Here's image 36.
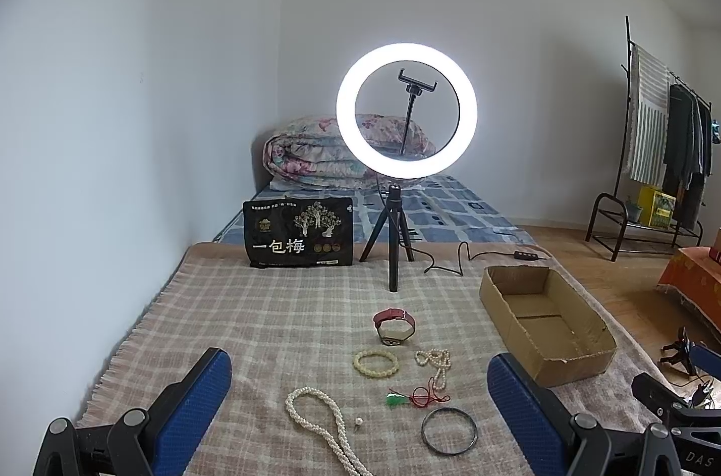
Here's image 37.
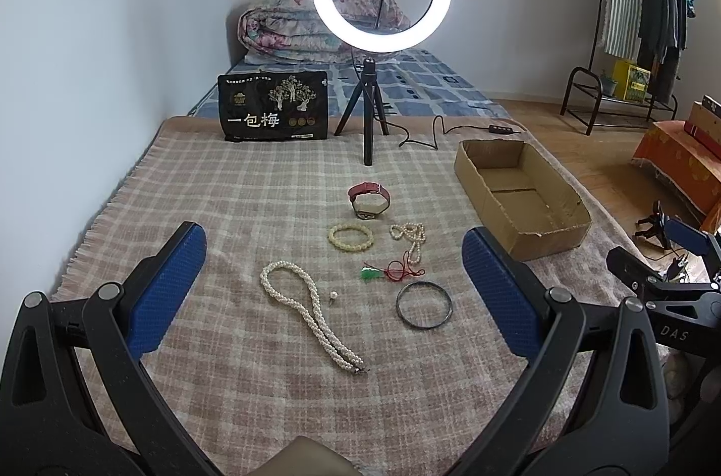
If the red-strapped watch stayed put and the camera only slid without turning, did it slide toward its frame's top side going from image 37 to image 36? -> yes
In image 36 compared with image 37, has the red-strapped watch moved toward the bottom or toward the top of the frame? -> toward the bottom
